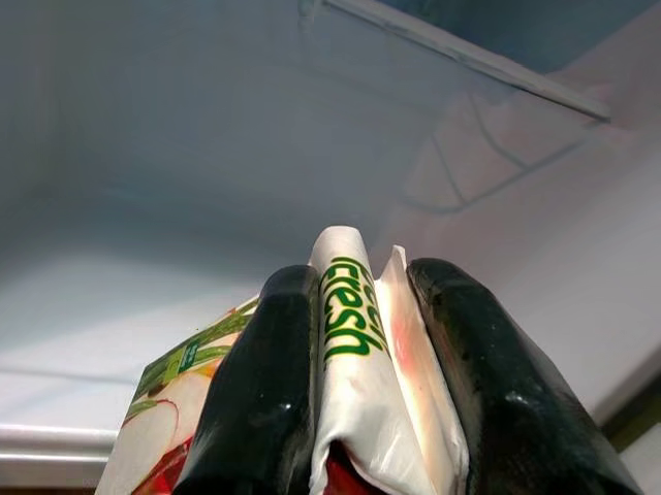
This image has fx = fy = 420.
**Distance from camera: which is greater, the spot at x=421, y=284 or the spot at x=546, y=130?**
the spot at x=546, y=130

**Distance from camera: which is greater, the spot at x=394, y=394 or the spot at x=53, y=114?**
the spot at x=53, y=114

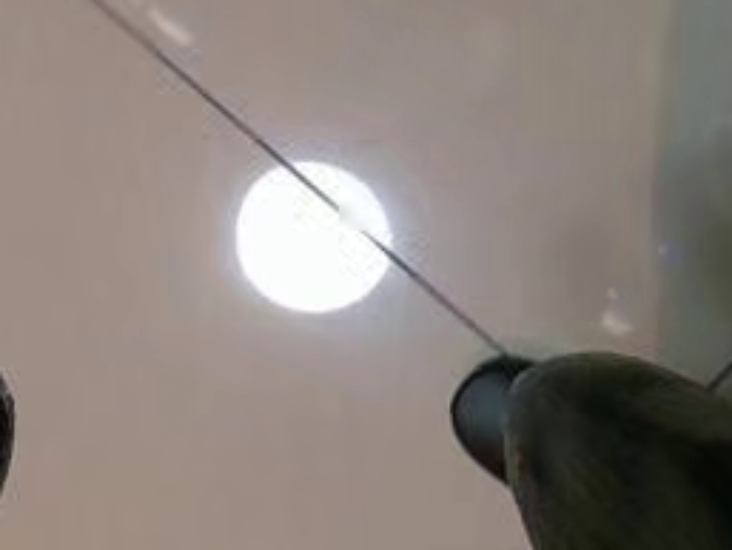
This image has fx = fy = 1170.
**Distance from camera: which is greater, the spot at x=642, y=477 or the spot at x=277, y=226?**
the spot at x=277, y=226

